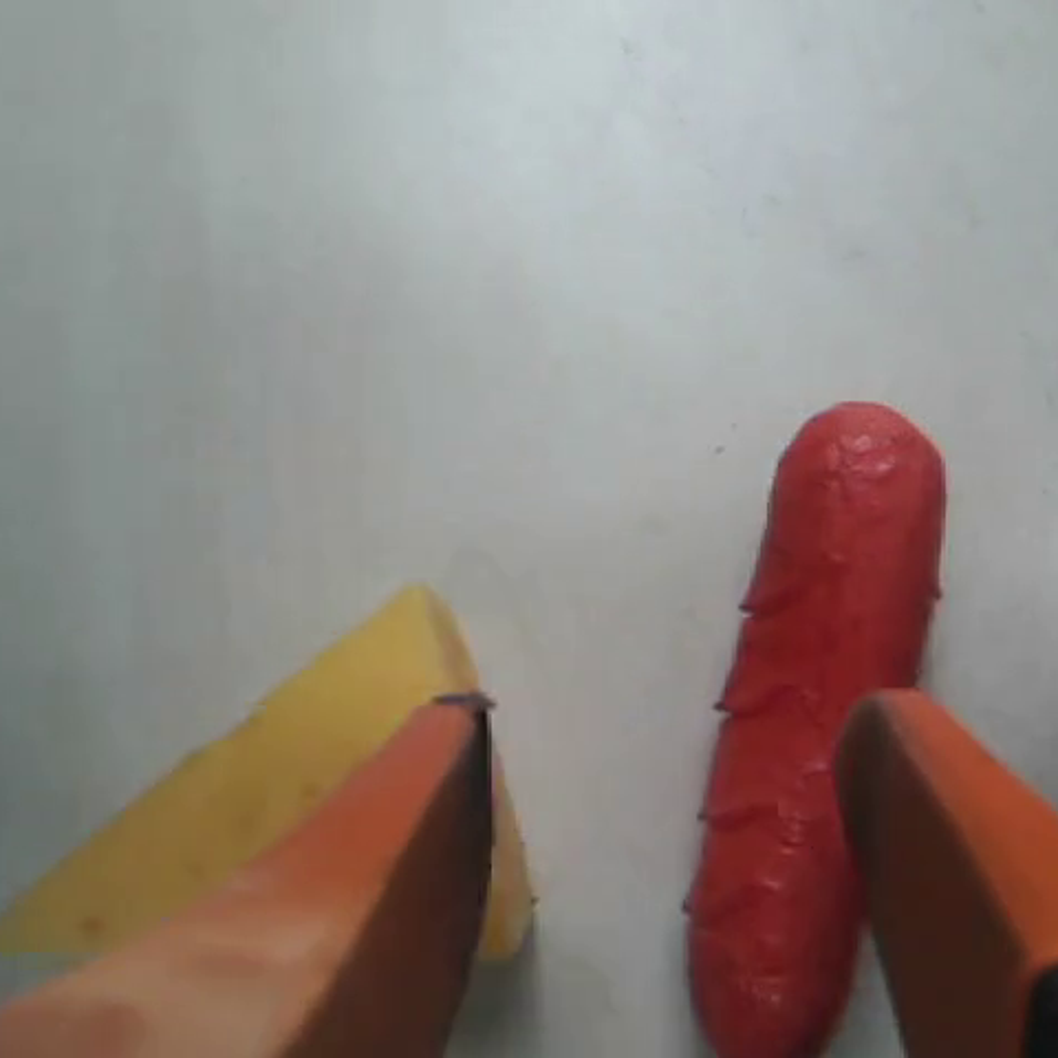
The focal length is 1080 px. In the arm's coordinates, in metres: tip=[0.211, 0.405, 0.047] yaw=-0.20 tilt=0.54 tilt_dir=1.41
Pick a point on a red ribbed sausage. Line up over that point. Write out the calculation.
Red ribbed sausage: at (834, 664)
Where the gripper would land: (682, 743)
Error right in the picture ~ 0.021 m
Error up in the picture ~ 0.012 m
Picture right, in the arm's axes = (cos(yaw), sin(yaw)) = (cos(-0.20), sin(-0.20)) = (0.980, -0.199)
Picture up, in the arm's axes = (-sin(yaw), cos(yaw)) = (0.199, 0.980)
Move = error right * picture right + error up * picture up = 0.021 * (0.980, -0.199) + 0.012 * (0.199, 0.980) = (0.023, 0.008) m
New position = tip + move = (0.211, 0.405) + (0.023, 0.008) = (0.234, 0.413) m
Distance to move = sqrt(0.023**2 + 0.008**2) = 0.024 m
Lined up to begin with (within 0.02 m)? 0.024 >= 0.02, so no
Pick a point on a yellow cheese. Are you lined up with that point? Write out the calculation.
Yellow cheese: at (314, 772)
Where the gripper would land: (682, 743)
Error right in the picture ~ -0.049 m
Error up in the picture ~ -0.003 m
Picture right, in the arm's axes = (cos(yaw), sin(yaw)) = (cos(-0.20), sin(-0.20)) = (0.980, -0.199)
Picture up, in the arm's axes = (-sin(yaw), cos(yaw)) = (0.199, 0.980)
Move = error right * picture right + error up * picture up = -0.049 * (0.980, -0.199) + (-0.003) * (0.199, 0.980) = (-0.049, 0.007) m
New position = tip + move = (0.211, 0.405) + (-0.049, 0.007) = (0.162, 0.412) m
Distance to move = sqrt((-0.049)**2 + 0.007**2) = 0.049 m
Lined up (within 0.02 m)? 0.049 >= 0.02, so no
